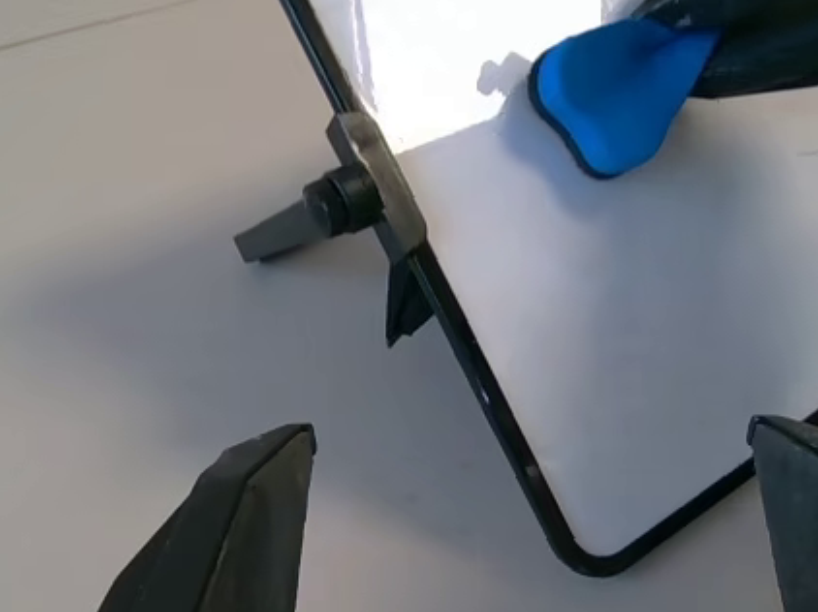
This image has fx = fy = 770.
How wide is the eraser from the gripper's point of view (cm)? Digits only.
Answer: 1.8
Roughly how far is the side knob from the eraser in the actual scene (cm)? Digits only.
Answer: 4.1
